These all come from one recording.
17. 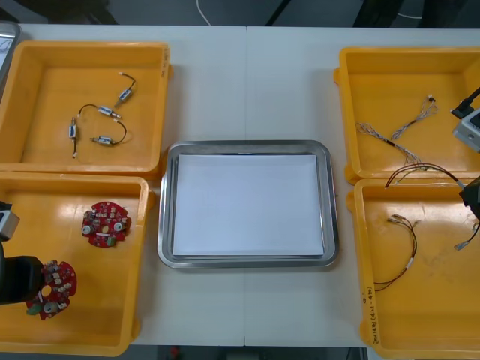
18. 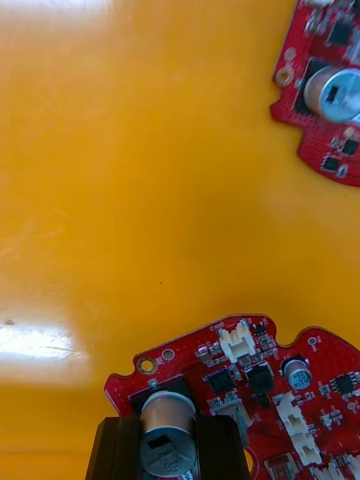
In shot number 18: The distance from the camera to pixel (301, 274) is 0.171 meters.
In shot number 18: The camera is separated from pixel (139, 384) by 0.116 meters.
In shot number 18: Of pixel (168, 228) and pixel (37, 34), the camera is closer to pixel (37, 34).
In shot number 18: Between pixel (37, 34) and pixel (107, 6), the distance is 0.025 meters.
